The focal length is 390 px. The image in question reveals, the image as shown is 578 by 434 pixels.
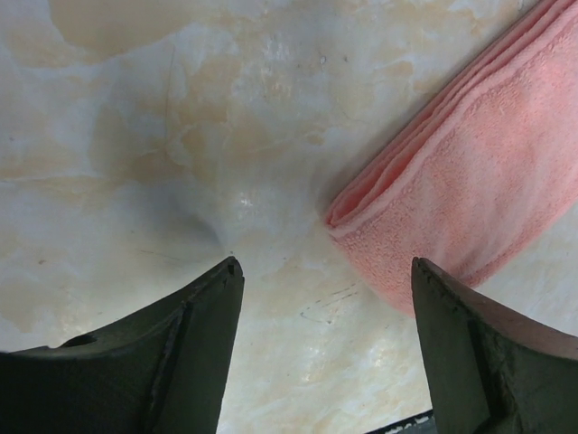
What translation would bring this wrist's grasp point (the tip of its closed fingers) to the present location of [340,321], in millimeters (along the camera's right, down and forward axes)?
(14, 38, 65)

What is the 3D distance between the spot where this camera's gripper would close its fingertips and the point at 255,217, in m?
0.035

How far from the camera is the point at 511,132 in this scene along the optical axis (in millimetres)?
182

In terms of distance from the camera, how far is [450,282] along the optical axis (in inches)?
4.41

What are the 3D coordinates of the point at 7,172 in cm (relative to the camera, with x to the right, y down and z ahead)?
(-7.8, -1.2, 11.6)

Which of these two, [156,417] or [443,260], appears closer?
[156,417]

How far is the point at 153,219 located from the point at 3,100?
0.052m

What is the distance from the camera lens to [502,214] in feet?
0.687

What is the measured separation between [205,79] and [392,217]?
9.8cm

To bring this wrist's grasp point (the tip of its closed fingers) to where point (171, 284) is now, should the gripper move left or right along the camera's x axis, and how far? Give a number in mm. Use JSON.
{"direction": "left", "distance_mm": 60}

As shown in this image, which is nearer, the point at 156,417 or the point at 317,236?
the point at 156,417

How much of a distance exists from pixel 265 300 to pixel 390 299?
0.073 meters

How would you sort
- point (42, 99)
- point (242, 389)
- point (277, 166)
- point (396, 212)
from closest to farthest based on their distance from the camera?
point (42, 99) < point (277, 166) < point (396, 212) < point (242, 389)

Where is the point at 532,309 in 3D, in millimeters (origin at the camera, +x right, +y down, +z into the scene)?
(217, 83, 327)

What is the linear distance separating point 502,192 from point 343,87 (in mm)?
114

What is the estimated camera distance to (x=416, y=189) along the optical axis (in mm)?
172

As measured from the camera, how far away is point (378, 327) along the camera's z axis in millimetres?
232

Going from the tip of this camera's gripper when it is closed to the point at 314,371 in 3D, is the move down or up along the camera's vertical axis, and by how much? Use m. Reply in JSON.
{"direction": "down", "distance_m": 0.069}

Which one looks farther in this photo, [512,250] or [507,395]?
[512,250]

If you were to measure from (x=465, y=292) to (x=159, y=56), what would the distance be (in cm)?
11.1

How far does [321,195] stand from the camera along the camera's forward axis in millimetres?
166

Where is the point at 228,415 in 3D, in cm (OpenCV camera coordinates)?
(-3.2, 10.5, 21.0)

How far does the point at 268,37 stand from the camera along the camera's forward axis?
127mm

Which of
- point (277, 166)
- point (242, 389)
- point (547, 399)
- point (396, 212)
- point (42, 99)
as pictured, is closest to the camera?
point (547, 399)

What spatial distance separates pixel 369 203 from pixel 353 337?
0.318ft

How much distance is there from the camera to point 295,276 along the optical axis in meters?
0.182

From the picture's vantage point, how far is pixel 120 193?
0.430ft
